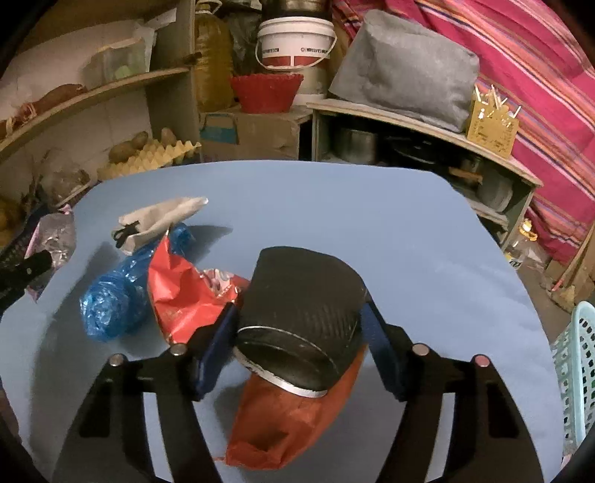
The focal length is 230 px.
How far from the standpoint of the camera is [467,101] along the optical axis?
0.445 meters

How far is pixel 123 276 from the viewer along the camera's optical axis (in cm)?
13.3

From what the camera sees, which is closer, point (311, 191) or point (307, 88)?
point (311, 191)

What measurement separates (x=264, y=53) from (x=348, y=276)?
3.055 ft

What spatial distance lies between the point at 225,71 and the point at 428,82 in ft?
2.335

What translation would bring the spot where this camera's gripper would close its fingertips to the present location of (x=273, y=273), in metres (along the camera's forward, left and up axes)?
(0.001, 0.015, 0.020)

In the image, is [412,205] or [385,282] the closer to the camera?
[385,282]

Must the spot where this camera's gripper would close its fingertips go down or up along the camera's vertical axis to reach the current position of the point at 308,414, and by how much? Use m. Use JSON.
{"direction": "down", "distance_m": 0.058}

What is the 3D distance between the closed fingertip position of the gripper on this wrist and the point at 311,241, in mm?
105

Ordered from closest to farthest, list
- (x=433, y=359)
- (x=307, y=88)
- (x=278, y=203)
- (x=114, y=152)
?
(x=433, y=359), (x=278, y=203), (x=114, y=152), (x=307, y=88)

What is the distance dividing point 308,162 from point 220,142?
1.411ft

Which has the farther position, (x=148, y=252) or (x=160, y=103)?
(x=160, y=103)

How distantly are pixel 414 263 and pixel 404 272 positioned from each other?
0.018 m

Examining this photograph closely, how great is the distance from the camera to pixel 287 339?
98 mm

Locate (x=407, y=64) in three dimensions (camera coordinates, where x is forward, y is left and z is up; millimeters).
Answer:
(465, -323, 535)

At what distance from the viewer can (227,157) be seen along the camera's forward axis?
663 mm

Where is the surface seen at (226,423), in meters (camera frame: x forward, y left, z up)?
(0.103, 0.044, -0.111)

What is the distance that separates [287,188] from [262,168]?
74 mm

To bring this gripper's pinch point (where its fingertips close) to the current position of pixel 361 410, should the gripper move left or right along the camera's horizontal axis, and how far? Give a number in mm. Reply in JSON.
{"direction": "right", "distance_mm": 38}

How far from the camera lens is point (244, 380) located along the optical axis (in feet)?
0.417

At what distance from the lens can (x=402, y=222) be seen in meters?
0.252

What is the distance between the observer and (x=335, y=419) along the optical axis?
0.108m

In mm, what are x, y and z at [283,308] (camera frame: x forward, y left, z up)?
(110, 7, -32)

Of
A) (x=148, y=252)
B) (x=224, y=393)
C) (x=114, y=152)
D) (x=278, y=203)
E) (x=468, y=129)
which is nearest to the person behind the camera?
(x=224, y=393)

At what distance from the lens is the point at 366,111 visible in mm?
534

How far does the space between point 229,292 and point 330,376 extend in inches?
3.21

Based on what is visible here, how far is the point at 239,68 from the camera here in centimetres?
73.3
